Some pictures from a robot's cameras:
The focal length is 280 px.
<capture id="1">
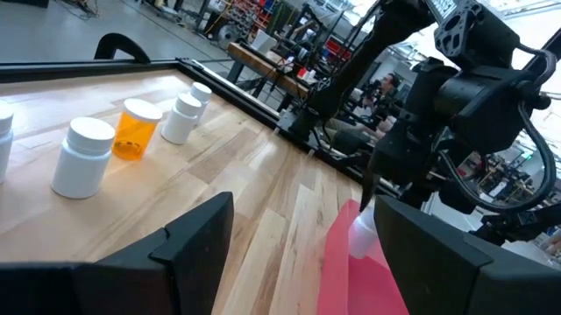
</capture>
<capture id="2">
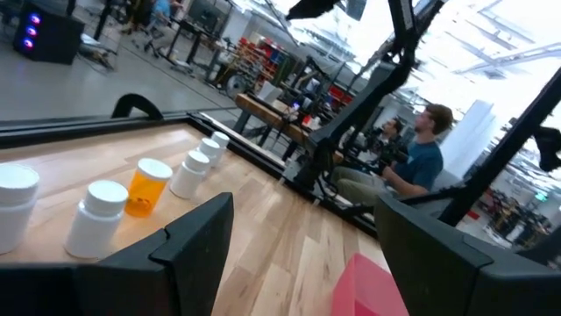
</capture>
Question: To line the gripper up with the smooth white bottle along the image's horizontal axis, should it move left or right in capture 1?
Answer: Left.

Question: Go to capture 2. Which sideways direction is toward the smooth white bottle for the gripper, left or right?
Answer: Left.

